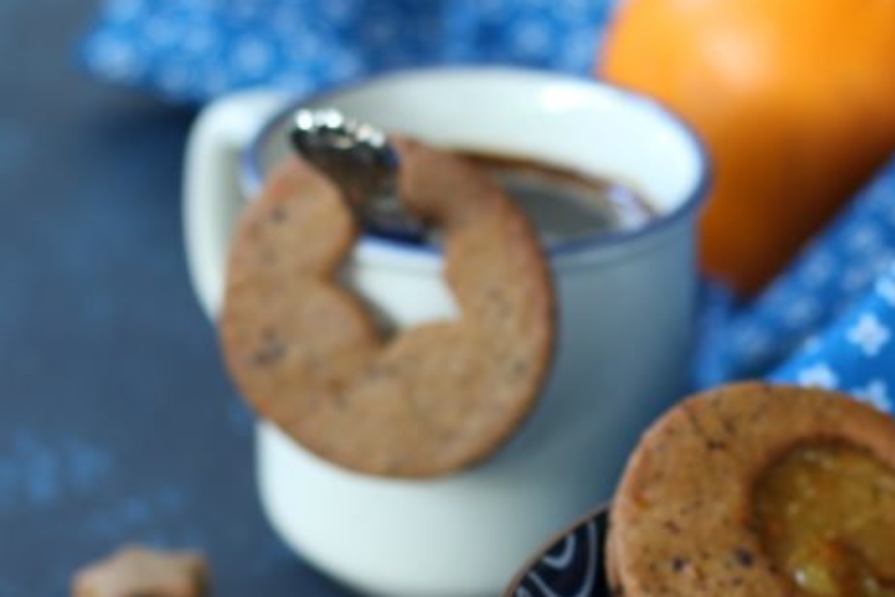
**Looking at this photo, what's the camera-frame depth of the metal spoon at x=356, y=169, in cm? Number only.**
56.3

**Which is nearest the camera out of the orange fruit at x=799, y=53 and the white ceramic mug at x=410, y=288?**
white ceramic mug

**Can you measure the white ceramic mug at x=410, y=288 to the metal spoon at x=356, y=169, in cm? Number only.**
2.2

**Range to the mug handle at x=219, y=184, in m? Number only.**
0.617

